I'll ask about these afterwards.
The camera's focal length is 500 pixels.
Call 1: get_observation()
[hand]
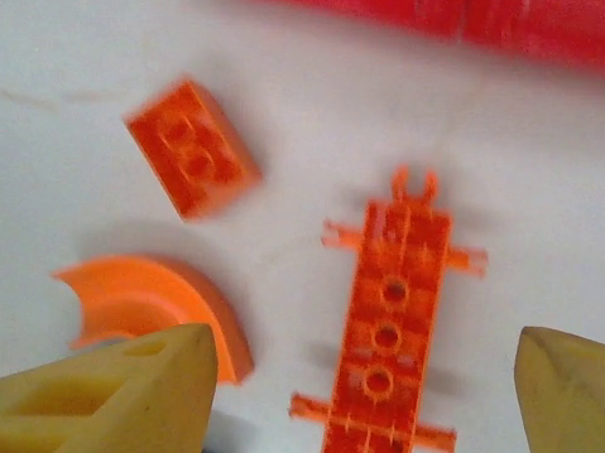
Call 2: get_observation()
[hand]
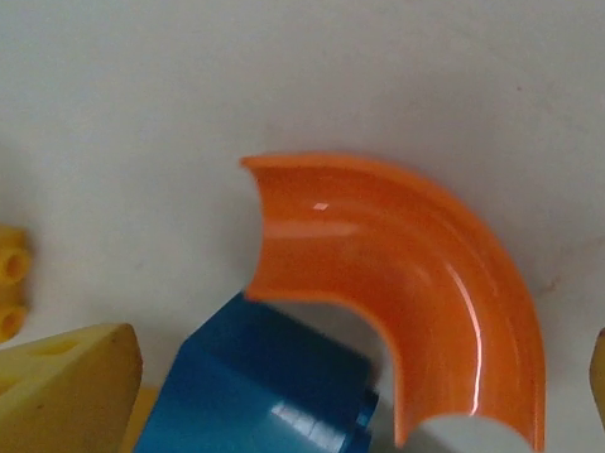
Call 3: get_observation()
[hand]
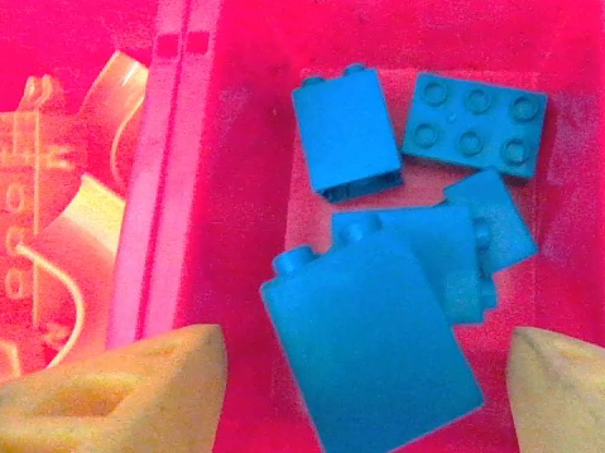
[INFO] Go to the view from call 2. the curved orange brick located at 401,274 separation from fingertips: 2 cm.
